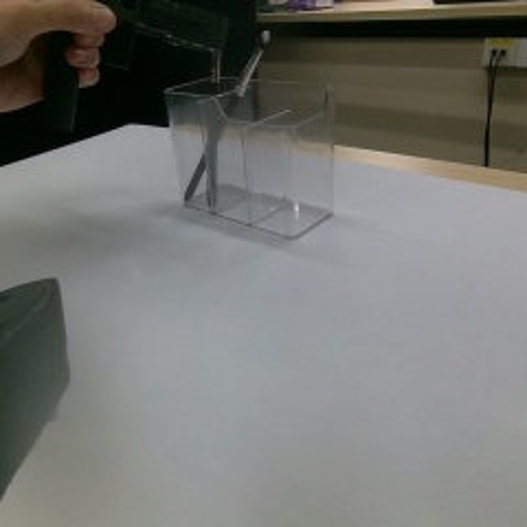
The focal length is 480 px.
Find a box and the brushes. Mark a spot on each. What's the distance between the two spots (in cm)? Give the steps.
Box: pixel (253, 154), depth ≈ 34.0 cm
Brushes: pixel (222, 121), depth ≈ 34.5 cm
Difference across the image ≈ 3.3 cm
Depth difference = 34.5 − 34.0 = 0.5 cm
Total distance = √(difference across the image² + depth difference²) = √(3.3² + 0.5²) = 3.3 cm
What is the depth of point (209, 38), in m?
0.352
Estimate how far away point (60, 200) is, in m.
0.464
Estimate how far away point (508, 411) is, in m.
0.206
